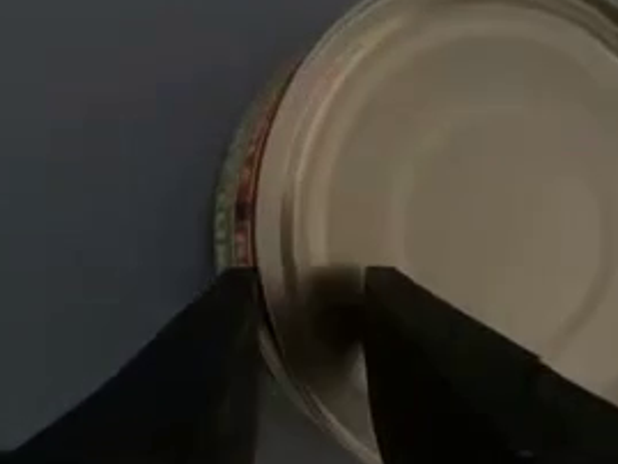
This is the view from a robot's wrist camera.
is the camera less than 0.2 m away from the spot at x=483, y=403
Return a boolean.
true
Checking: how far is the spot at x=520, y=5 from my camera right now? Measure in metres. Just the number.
0.120
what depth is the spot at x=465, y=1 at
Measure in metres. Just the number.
0.117
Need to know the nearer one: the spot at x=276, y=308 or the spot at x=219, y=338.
spot at x=219, y=338
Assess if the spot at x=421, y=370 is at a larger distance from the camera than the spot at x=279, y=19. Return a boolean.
false
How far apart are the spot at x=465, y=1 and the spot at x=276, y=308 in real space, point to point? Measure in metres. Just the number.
0.056
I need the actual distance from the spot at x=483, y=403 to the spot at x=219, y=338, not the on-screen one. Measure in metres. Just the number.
0.027
